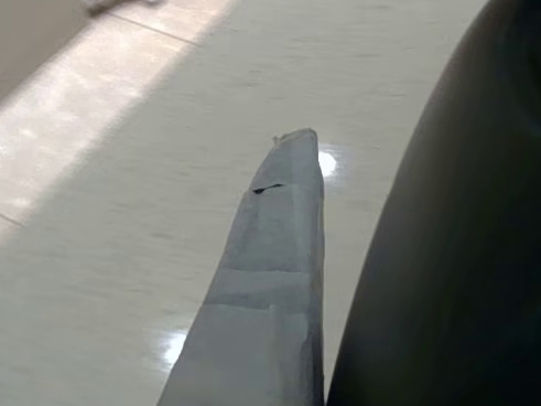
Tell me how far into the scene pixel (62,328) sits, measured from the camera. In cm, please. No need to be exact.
That's 35cm.
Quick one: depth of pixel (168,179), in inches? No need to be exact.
Somewhere near 16in.
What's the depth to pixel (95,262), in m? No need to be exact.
The camera is 0.37m from pixel (95,262).
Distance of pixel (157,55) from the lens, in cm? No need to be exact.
Its depth is about 174cm.
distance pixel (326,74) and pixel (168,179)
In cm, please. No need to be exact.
It comes to 12cm.
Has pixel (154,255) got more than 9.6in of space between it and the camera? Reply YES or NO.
YES.
